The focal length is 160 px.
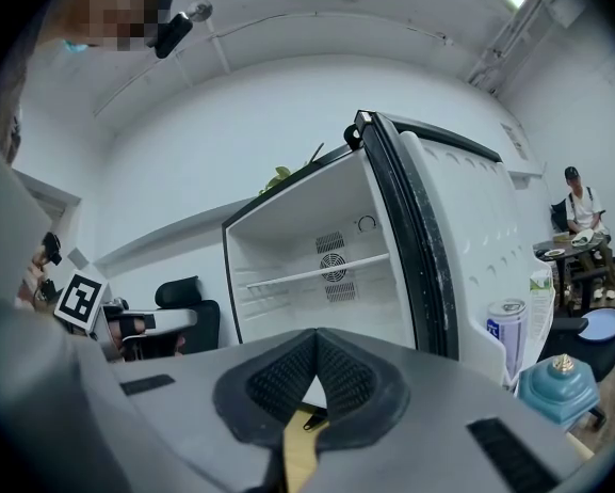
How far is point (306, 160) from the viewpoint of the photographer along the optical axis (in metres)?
0.820

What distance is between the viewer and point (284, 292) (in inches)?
19.62

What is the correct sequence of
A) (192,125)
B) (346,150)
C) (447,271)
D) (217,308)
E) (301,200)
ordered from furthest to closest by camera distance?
(192,125), (217,308), (301,200), (346,150), (447,271)

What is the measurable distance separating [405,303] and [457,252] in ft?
0.280

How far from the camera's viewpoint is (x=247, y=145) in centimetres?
85.5

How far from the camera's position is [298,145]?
0.841m

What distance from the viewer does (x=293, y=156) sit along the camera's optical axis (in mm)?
828

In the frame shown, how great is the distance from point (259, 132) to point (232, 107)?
442 millimetres

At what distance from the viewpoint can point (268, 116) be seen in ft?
2.947

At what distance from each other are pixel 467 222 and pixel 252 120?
1.258 metres

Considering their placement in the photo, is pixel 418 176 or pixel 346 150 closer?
pixel 418 176

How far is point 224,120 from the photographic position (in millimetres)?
916

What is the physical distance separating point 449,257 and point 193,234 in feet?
3.924

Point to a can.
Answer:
[505, 336]

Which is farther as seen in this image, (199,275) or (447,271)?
(199,275)

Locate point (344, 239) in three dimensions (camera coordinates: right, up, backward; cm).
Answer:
(10.1, 1.9, -42.7)

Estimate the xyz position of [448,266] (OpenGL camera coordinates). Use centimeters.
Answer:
(12.8, -1.8, -11.6)

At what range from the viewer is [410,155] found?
142 mm
